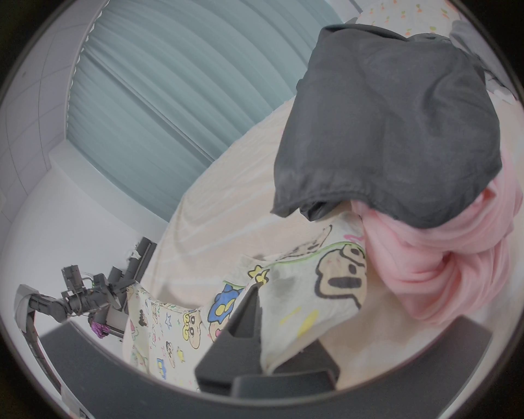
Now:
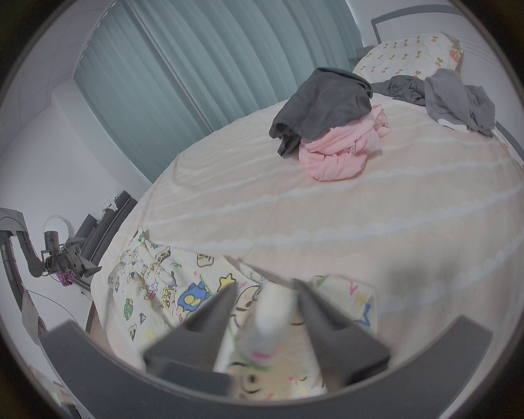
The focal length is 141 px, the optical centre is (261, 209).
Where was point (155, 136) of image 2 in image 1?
[160, 179]
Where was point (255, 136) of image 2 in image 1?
[255, 165]
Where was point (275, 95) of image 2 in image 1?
[268, 104]
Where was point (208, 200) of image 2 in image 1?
[204, 304]
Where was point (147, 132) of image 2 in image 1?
[151, 177]
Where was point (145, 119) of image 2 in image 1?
[145, 165]
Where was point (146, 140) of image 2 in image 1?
[153, 185]
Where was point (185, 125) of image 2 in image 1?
[185, 161]
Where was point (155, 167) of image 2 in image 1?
[169, 209]
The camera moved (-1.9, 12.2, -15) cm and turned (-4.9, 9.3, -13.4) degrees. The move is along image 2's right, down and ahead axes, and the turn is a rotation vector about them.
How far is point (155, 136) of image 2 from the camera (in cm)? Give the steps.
Match in image 1: (160, 179)
Lens distortion: too large to triangulate
Estimated depth: about 143.5 cm
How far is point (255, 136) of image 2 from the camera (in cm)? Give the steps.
Match in image 1: (255, 165)
Lens distortion: too large to triangulate
Estimated depth: about 49.8 cm
